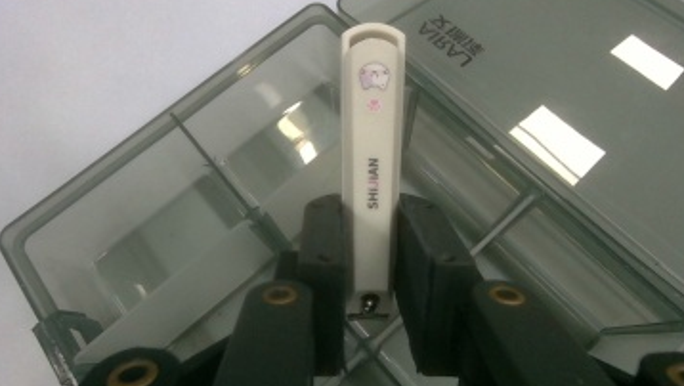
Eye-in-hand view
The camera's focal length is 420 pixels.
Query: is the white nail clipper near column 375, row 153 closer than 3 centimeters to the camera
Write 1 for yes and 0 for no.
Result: 0
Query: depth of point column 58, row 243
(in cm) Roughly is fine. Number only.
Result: 13
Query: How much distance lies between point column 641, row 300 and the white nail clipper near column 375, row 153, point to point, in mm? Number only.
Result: 120
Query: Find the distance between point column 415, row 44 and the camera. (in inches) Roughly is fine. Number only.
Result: 7
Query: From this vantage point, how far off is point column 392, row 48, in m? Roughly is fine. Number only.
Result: 0.08
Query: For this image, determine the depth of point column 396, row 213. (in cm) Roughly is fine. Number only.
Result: 9
